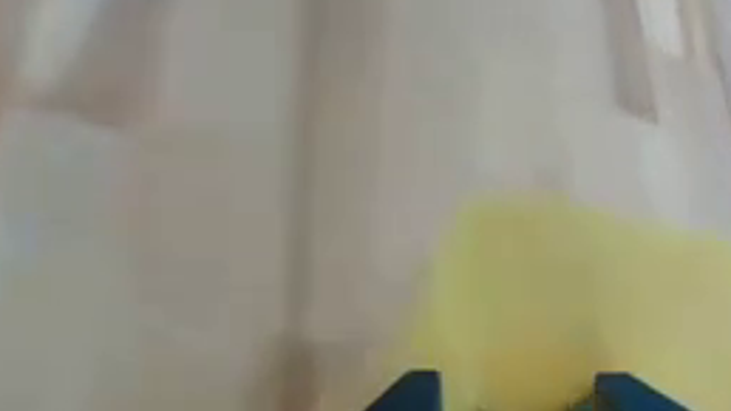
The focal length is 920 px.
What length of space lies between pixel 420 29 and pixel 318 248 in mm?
127

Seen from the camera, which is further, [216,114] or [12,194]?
[216,114]

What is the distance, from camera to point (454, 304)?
0.249m

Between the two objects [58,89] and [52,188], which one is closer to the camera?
[52,188]

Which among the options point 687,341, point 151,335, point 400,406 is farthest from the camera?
point 687,341

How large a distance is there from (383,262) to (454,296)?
0.076 metres

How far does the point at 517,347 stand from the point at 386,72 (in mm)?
128

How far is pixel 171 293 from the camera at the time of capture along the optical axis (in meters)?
0.291

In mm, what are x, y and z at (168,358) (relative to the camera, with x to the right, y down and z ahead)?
(-58, 46, 278)

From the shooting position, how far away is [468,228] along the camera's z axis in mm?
265

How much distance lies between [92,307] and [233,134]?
0.277 ft

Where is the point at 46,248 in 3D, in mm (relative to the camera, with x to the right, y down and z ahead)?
(-95, 13, 286)

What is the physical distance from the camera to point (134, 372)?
10.71 inches

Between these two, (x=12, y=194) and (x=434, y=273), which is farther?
(x=434, y=273)

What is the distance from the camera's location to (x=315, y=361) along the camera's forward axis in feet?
0.961

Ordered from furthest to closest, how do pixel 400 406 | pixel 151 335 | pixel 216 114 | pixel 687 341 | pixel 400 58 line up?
pixel 400 58 → pixel 216 114 → pixel 687 341 → pixel 151 335 → pixel 400 406

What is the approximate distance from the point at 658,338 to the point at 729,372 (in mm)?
28

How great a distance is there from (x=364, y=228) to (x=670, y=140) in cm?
16.8

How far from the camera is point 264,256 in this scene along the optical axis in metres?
0.310

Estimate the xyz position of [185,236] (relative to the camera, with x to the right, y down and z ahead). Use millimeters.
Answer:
(-57, 10, 304)

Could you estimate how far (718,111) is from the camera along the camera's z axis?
44.0cm

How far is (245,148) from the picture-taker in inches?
13.09

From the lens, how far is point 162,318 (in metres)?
0.285
